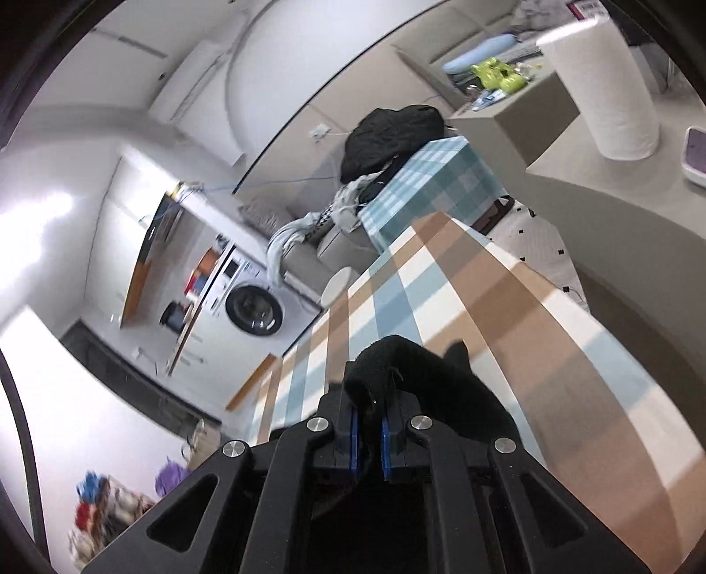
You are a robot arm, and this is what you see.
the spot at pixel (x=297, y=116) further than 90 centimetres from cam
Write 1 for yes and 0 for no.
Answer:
1
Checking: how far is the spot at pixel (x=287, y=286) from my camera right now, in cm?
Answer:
about 236.8 centimetres
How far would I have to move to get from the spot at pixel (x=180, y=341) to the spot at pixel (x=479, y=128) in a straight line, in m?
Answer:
about 3.370 metres
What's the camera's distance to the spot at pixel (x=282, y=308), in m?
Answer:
about 2.437 metres
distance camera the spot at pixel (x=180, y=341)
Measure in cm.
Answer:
about 266.9 centimetres
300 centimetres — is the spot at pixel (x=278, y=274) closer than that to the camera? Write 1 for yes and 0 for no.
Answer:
1
